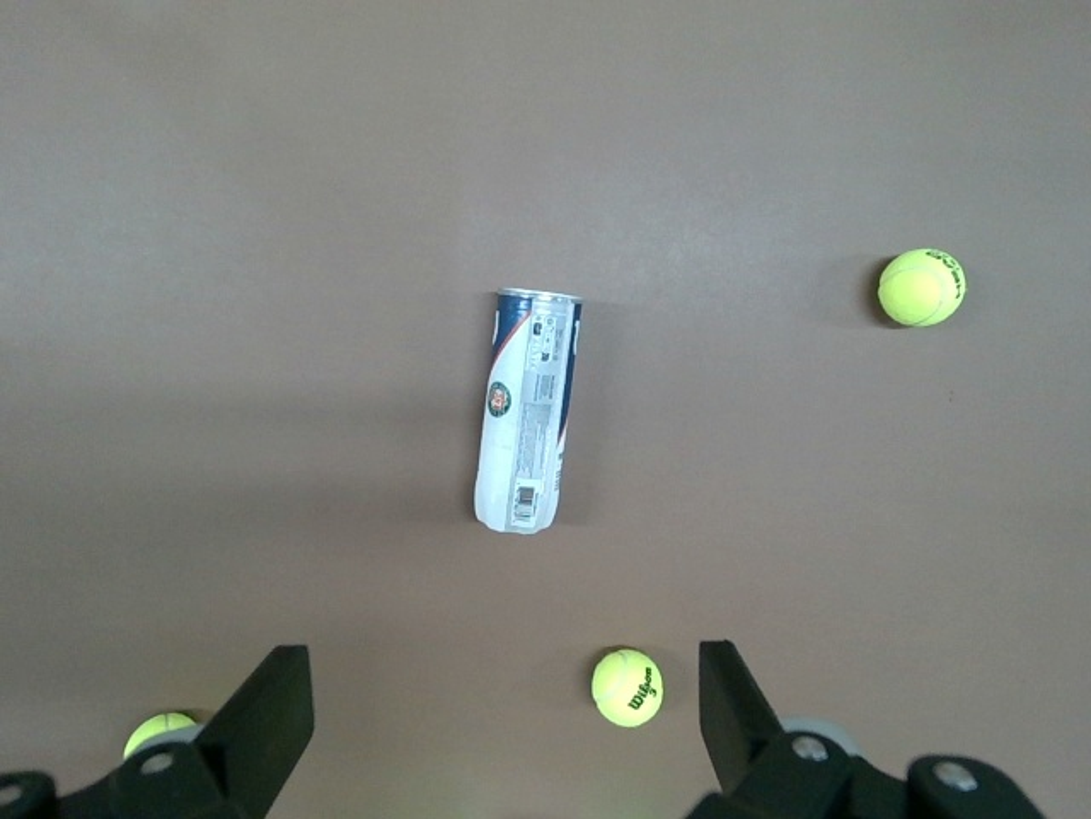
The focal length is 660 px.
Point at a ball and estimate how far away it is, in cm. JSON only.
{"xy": [923, 285], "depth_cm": 55.0}
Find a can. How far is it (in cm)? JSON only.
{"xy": [536, 328], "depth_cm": 54.3}
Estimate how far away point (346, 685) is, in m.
0.67
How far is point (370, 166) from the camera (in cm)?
59.2
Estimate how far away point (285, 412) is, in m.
0.63
